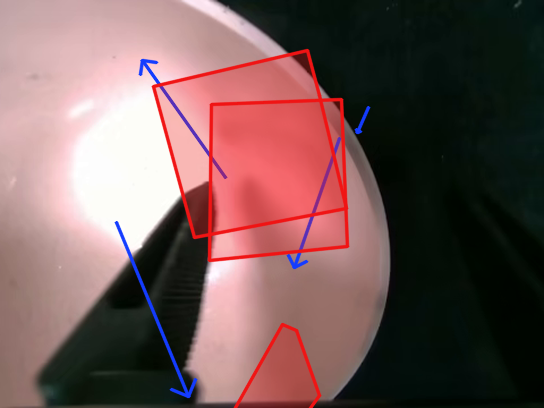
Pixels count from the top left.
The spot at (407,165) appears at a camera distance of 15.2 centimetres.
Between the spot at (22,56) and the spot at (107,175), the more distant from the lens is the spot at (107,175).
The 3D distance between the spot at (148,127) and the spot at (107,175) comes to 2.7 centimetres.
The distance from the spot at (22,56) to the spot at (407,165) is 14.6 centimetres.
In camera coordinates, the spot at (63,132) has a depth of 14.1 centimetres.
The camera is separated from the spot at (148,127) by 13.9 centimetres.
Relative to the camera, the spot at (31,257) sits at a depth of 15.4 centimetres.
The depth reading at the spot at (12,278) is 15.3 centimetres.
